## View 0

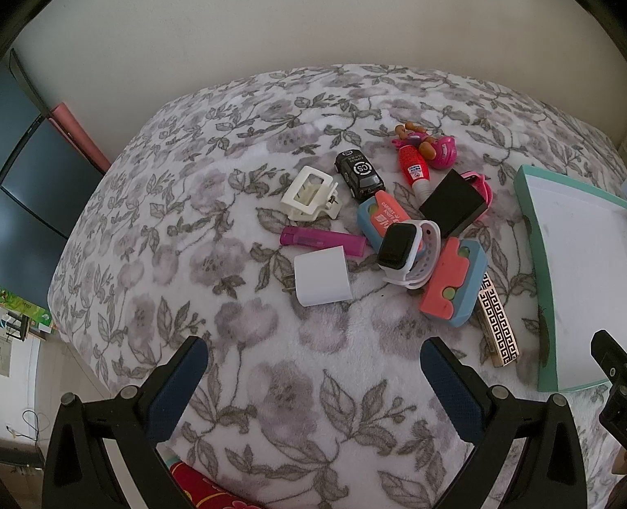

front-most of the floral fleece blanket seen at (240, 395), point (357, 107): floral fleece blanket seen at (240, 395)
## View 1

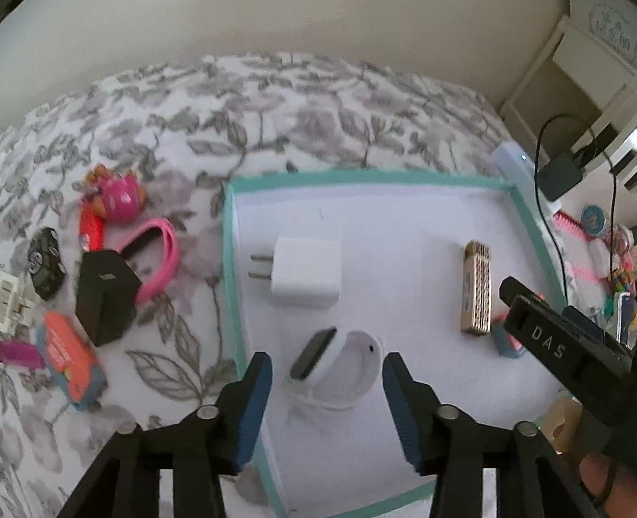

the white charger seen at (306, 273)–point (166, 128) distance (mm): 225
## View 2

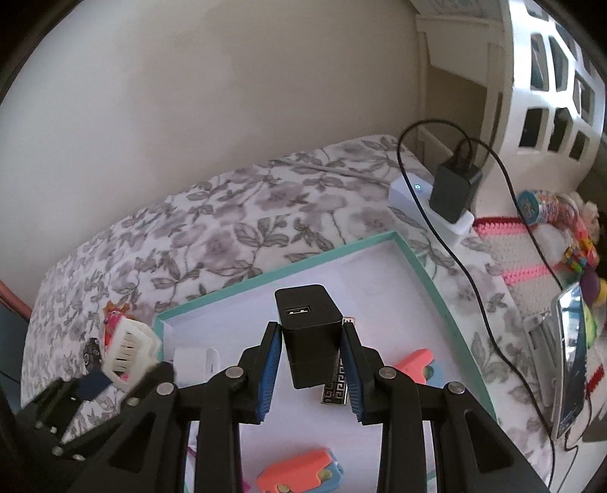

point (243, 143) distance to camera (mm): 415
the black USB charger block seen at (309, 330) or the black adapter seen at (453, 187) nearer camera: black USB charger block
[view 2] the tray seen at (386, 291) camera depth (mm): 226
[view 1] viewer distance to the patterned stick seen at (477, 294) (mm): 192
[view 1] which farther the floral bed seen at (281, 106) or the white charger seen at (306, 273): floral bed
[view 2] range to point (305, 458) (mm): 137
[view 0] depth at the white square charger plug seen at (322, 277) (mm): 192
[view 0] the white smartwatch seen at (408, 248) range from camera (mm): 168
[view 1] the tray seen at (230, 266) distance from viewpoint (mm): 162
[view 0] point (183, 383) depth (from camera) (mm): 77
